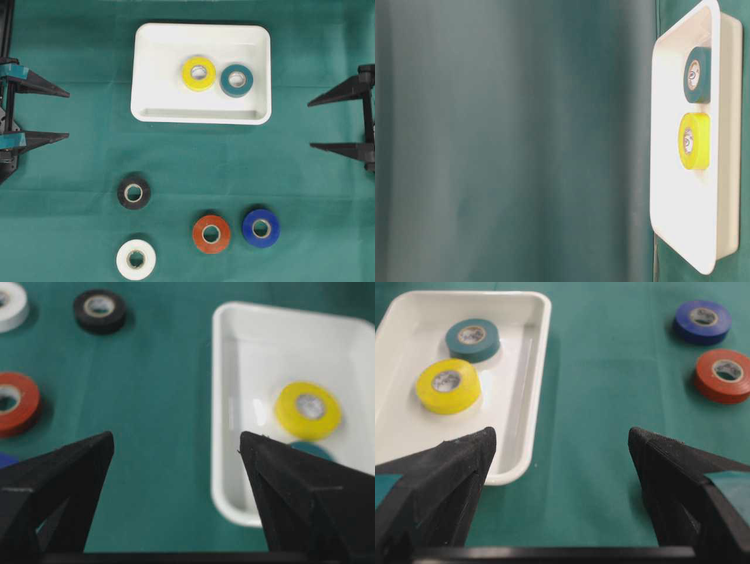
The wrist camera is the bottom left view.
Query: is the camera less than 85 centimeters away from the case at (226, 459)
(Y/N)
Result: Y.
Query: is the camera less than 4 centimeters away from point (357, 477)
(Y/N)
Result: N.
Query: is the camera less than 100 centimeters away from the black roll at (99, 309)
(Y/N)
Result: Y.
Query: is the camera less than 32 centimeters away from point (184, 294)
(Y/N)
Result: N.
